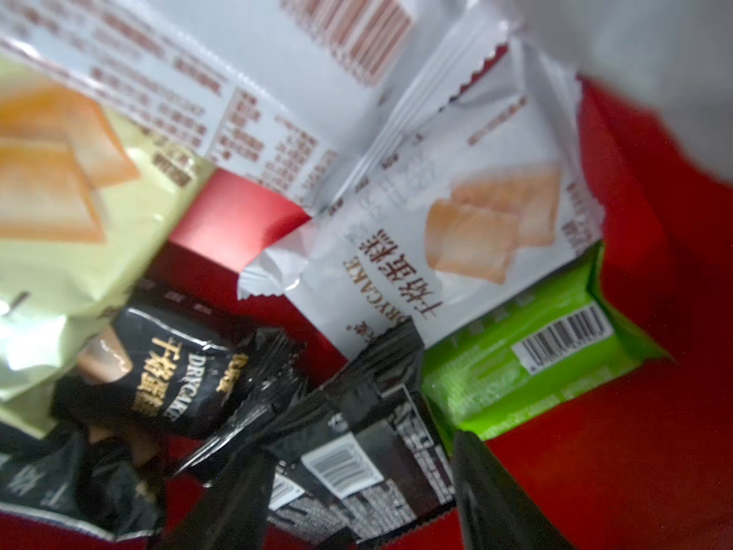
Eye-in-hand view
**Question:** Can you measure point (557,260) to point (581,272)? Use mm. Return JSON.
**Answer:** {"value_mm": 11}

**Question:** I want to know how far point (581,272) is from the camera. Use mm. Return JSON.
**Answer:** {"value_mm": 85}

**Question:** What's the distance to point (316,373) from the camera position? Use mm. Return JSON.
**Answer:** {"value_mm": 108}

**Question:** How far does the camera sit from point (205,243)? Use mm. Return JSON.
**Answer:** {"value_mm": 86}

